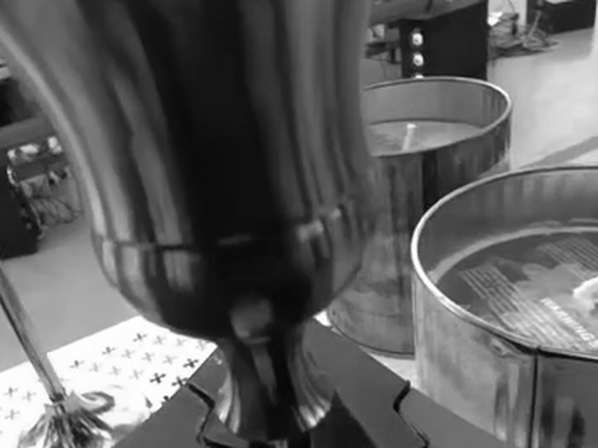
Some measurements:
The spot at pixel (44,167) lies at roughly 2.83 meters from the camera.
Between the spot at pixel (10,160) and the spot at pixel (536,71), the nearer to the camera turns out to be the spot at pixel (10,160).
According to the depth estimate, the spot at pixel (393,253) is 0.20 meters from the camera.
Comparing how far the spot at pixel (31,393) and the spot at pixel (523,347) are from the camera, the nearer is the spot at pixel (523,347).
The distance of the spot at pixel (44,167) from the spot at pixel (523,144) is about 2.44 meters.
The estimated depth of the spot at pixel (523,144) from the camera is 2.79 meters.
